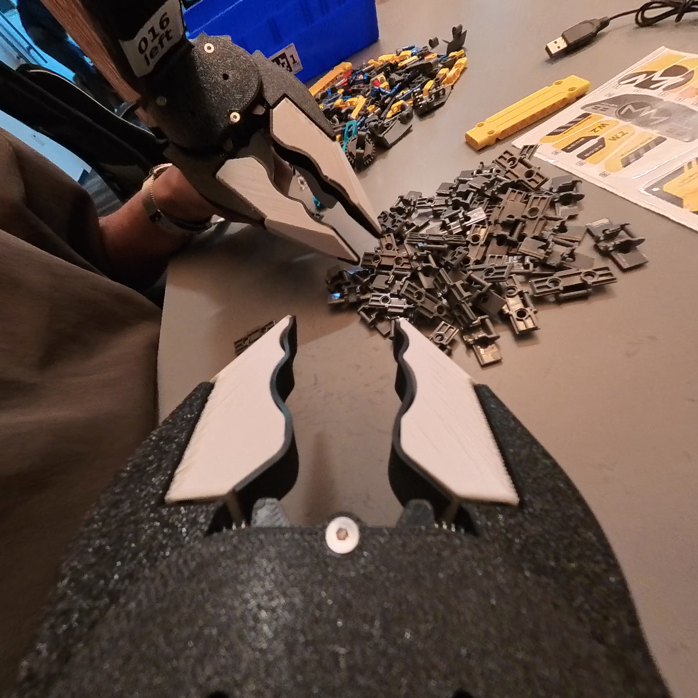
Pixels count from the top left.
Operator: Distance, point (387, 19) to point (625, 334) in centimetres?
Robot: Around 58.4 cm
Operator: How much extra distance from the camera does point (387, 19) have compared with point (306, 399) in centimetres?
Robot: Around 25.4 cm
Operator: What's the depth of point (380, 535) in this frame in centimetres?
Robot: Around 5.2 cm
